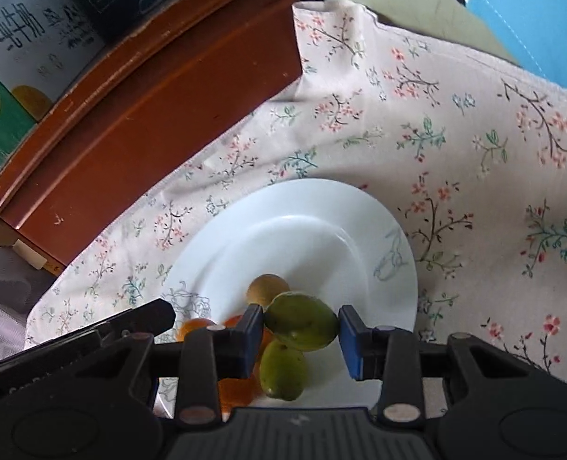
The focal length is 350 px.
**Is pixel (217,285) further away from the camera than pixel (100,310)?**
No.

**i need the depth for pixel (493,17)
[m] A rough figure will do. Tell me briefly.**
The camera sees pixel (493,17) at a depth of 0.12m.

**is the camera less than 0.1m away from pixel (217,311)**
No.

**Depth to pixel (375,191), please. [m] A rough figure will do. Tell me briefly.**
In this image, the depth of pixel (375,191) is roughly 0.25m.

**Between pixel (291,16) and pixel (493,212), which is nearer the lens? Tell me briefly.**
Of pixel (493,212) and pixel (291,16), the lower depth value goes to pixel (493,212).

